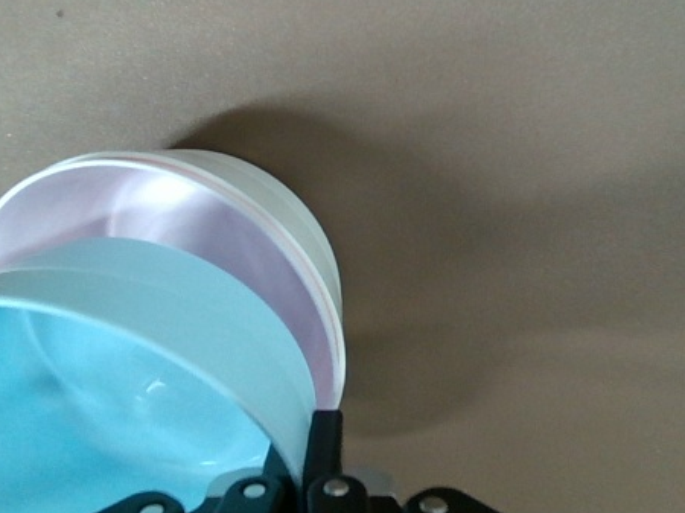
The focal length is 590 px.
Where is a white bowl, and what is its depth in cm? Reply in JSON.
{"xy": [259, 183], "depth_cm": 18.8}
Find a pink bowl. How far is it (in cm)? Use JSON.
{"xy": [186, 233], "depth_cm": 20.9}
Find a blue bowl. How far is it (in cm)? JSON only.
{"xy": [57, 423], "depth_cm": 18.0}
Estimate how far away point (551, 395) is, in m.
0.204
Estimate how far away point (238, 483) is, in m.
0.119
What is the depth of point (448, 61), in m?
0.171
